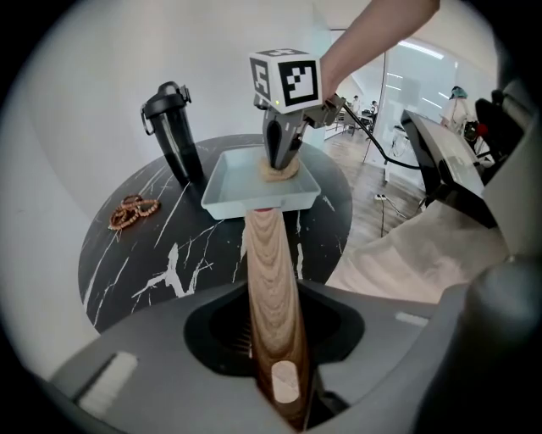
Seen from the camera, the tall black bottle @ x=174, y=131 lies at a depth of 18.8 centimetres.
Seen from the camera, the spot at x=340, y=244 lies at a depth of 14.7 centimetres.
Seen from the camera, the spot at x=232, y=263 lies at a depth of 13.8 centimetres.
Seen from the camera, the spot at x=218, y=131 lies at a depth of 81.8 centimetres.
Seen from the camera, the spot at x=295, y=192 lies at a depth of 21.3 centimetres.
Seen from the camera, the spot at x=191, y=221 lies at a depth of 18.4 centimetres.
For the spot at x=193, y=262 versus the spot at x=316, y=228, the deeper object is the spot at x=316, y=228.
